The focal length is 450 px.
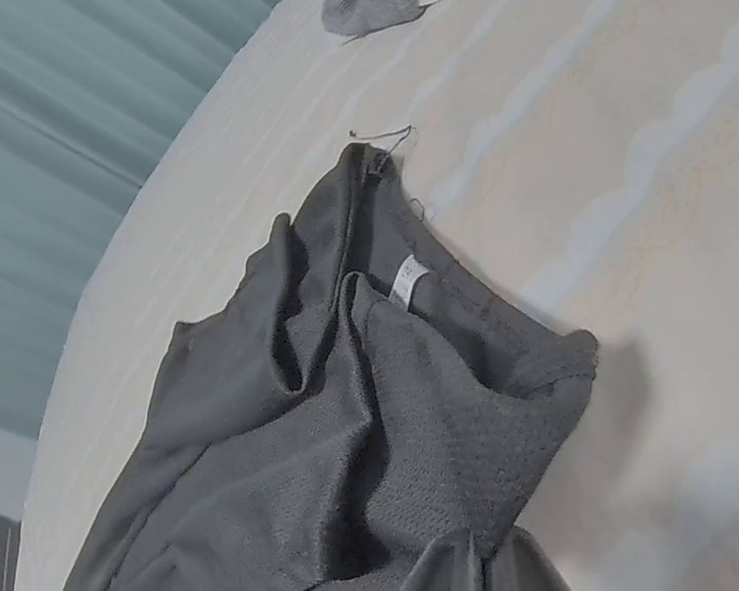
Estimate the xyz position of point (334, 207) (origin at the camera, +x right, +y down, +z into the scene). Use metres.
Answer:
(-0.018, -0.043, 0.225)

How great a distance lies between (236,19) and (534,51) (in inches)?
59.85

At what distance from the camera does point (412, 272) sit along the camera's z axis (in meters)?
0.169

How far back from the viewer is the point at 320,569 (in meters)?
0.135

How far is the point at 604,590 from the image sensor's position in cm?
8.4

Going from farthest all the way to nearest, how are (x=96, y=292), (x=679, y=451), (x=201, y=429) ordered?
(x=96, y=292) → (x=201, y=429) → (x=679, y=451)

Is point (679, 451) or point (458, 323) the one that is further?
point (458, 323)

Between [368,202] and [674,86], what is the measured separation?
0.141 meters

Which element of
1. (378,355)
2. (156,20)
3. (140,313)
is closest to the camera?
(378,355)

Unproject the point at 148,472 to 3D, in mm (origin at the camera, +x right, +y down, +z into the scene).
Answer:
(-145, 111, 275)

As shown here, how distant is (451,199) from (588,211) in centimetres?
6.6

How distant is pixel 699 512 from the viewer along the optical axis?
75 mm

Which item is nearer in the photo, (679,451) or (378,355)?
(679,451)

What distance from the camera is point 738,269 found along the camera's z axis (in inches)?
3.44

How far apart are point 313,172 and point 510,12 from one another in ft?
0.537

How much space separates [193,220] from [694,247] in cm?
53.9

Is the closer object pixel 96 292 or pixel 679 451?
pixel 679 451

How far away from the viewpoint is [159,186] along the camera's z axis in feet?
3.325

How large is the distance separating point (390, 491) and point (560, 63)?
0.182 meters

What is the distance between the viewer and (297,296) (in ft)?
0.714

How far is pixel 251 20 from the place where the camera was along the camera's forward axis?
1.381 m

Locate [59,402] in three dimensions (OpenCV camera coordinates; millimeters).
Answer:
(-740, 243, 984)

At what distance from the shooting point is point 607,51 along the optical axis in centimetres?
15.2
